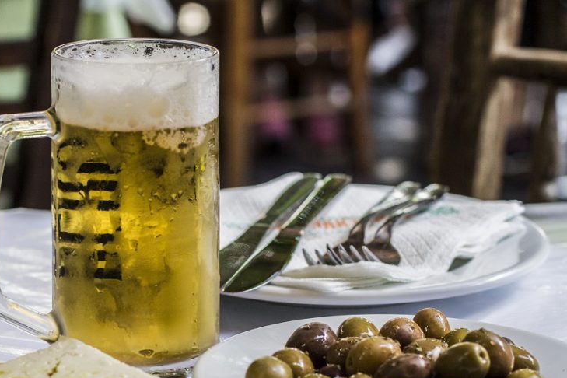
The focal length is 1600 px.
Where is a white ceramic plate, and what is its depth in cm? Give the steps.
Pixel: (433, 288)
Opposite edges: (230, 295), (545, 257)
Apparent span = sqrt((545 - 230)^2 + (295 - 257)^2) = 317 px
Physical span ≈ 20.1 cm
Distance from the camera = focal length * physical span / apparent span = 1600 * 20.1 / 317 = 101.5 cm
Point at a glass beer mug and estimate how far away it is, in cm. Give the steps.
Pixel: (120, 199)
Opposite edges: (113, 355), (127, 39)
Apparent span = sqrt((127 - 113)^2 + (355 - 39)^2) = 316 px
Physical span ≈ 17.0 cm
Distance from the camera = focal length * physical span / apparent span = 1600 * 17.0 / 316 = 86.1 cm
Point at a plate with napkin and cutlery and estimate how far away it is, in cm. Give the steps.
Pixel: (392, 221)
Opposite edges: (222, 239), (547, 244)
Apparent span = sqrt((547 - 222)^2 + (244 - 239)^2) = 325 px
Physical span ≈ 22.0 cm
Distance from the camera = focal length * physical span / apparent span = 1600 * 22.0 / 325 = 108.3 cm
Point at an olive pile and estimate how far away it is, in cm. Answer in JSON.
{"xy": [401, 375], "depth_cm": 78.3}
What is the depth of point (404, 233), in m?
1.102
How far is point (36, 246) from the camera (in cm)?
118.1
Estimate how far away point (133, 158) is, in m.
0.846
